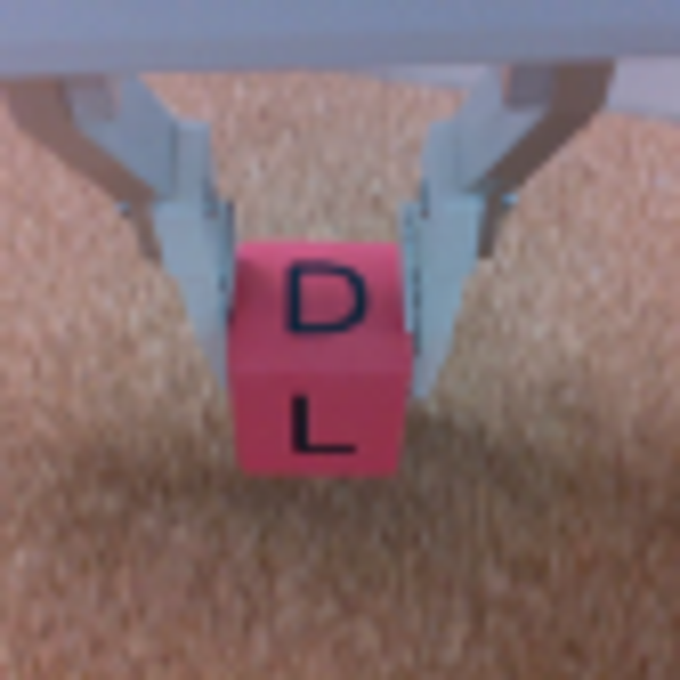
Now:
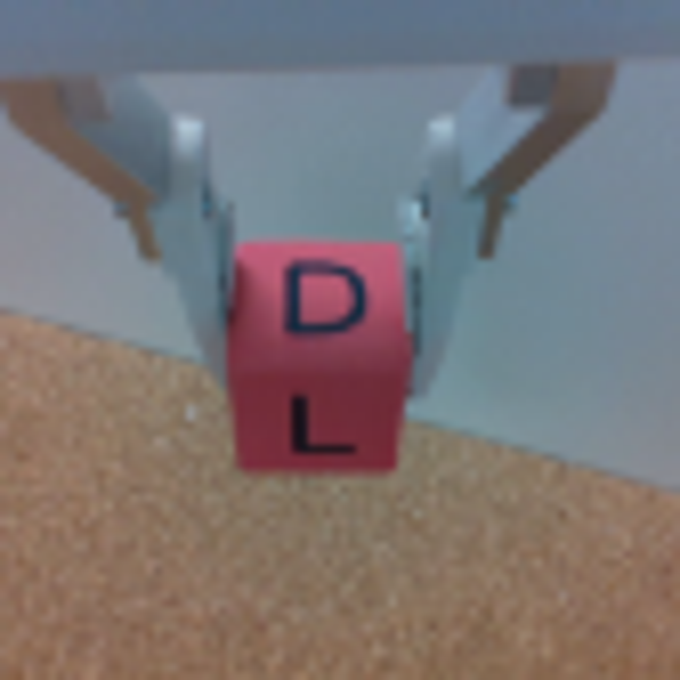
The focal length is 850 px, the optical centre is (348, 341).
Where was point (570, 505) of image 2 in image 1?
[601, 160]
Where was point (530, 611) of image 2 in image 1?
[549, 291]
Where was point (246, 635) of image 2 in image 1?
[108, 351]
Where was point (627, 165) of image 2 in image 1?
out of view
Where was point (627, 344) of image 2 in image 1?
out of view
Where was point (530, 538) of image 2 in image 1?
[544, 203]
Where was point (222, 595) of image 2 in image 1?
[72, 302]
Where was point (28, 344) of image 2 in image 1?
out of view
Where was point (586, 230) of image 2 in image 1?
out of view
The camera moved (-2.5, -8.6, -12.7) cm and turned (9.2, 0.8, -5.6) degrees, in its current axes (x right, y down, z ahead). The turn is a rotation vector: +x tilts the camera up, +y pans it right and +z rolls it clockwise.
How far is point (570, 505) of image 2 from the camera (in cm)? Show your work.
Match in image 1: (601, 160)
Lens distortion: small
With the camera's turn undone = (601, 160) rotated by (-9.2, -0.8, 5.6) degrees = (593, 324)
Disparity in y = 324 - 505 = -181 px
Pixels from centre = 324 - 341 = -17 px
Depth = (focal length · move down - pixels from centre · move ahead) / disparity = (850 · (-8.6) - (-17) · (-12.7)) / (-181) = (-7310 - 215.9) / (-181) = -7525.9 / (-181) = 41.6 cm
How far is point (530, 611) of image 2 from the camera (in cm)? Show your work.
Match in image 1: (549, 291)
Lens distortion: small
With the camera's turn undone = (549, 291) rotated by (-9.2, -0.8, 5.6) degrees = (535, 447)
Disparity in y = 447 - 611 = -164 px
Pixels from centre = 447 - 341 = 106 px
Depth = (focal length · move down - pixels from centre · move ahead) / disparity = (850 · (-8.6) - 106 · (-12.7)) / (-164) = (-7310 - (-1346.2)) / (-164) = -5963.8 / (-164) = 36.4 cm
